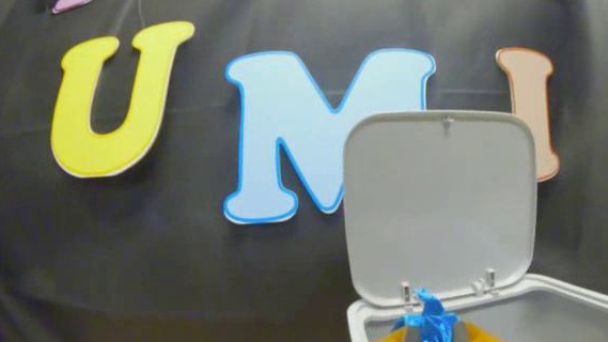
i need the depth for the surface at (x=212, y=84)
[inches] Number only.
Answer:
23.3
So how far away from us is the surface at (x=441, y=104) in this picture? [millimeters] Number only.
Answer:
613
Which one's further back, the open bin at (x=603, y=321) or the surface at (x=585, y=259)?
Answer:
surface at (x=585, y=259)
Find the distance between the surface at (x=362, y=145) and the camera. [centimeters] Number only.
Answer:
32.8
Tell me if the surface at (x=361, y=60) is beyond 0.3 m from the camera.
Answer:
Yes
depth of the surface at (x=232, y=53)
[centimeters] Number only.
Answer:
60.1
